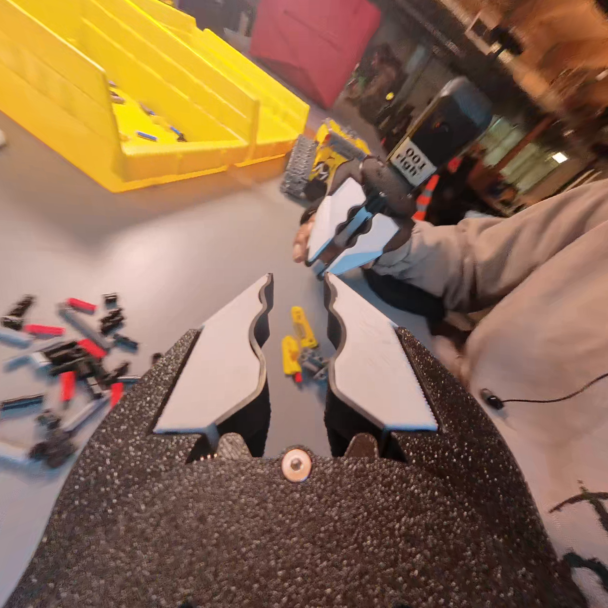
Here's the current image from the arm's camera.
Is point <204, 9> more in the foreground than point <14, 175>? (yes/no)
No.
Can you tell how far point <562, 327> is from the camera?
249 mm.
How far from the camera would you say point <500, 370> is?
268 mm.
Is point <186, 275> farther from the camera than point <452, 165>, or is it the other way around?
Point <452, 165>.
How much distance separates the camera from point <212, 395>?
70 mm.
